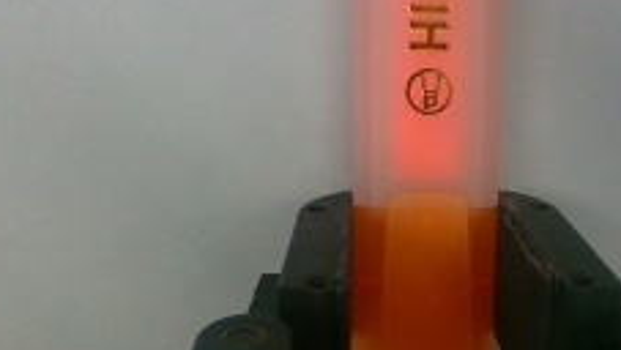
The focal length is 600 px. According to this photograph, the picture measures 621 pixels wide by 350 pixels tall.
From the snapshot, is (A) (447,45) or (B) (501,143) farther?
(B) (501,143)

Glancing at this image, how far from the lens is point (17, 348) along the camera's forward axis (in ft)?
0.396

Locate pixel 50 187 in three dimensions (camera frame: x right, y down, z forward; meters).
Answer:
(-0.048, 0.002, 0.117)

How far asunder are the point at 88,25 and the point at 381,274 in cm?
7.0

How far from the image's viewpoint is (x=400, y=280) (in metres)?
0.084

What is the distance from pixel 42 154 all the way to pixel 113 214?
17mm

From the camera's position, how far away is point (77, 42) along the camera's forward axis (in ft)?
0.371

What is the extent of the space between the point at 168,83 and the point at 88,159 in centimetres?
2.1

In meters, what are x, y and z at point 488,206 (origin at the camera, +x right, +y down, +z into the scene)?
(0.026, 0.005, 0.086)

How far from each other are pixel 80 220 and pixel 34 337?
1.02 inches

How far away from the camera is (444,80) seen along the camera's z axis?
80 mm

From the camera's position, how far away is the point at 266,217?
112 mm

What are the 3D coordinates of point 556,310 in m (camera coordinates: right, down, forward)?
(0.029, 0.016, 0.068)

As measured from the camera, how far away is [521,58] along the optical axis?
0.342 feet

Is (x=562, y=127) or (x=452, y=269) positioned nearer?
(x=452, y=269)

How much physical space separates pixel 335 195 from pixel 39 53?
0.060 metres

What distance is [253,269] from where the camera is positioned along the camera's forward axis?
0.373ft

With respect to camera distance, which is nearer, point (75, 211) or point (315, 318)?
point (315, 318)

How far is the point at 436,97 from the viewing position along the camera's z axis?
3.18 inches

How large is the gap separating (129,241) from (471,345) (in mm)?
67

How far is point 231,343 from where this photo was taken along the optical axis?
0.221 feet
